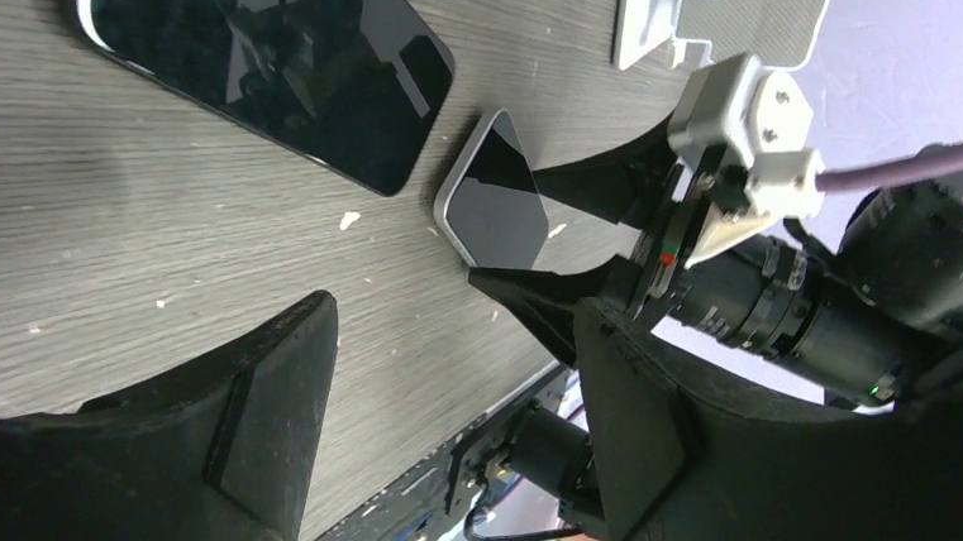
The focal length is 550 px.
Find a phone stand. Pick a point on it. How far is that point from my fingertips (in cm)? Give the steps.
Where the fingertips would meet: at (453, 306), depth: about 14.9 cm
Phone stand: at (759, 17), depth: about 38.1 cm
Ahead = object depth - fingertip depth = 38.1 - 14.9 = 23.2 cm
Right of the fingertips: about 21.1 cm
Down from the fingertips: about -17.6 cm
Distance = sqrt(ahead^2 + right^2 + down^2) = sqrt(23.2^2 + 21.1^2 + (-17.6)^2) = 36.0 cm
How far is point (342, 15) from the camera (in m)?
0.188
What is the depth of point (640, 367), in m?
0.093
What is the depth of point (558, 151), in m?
0.387
